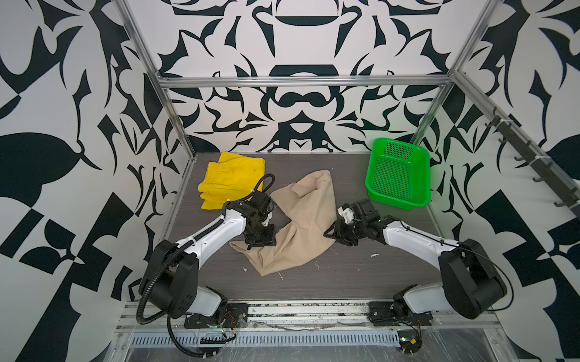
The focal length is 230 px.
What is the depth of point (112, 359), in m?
0.680
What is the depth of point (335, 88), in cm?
100.5
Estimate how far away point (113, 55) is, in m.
0.734
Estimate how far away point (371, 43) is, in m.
0.876
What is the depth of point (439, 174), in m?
1.031
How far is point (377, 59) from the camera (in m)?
0.907
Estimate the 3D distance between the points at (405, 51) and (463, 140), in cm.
41.7
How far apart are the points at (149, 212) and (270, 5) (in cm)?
89.1
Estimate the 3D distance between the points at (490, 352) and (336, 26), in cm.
117.5
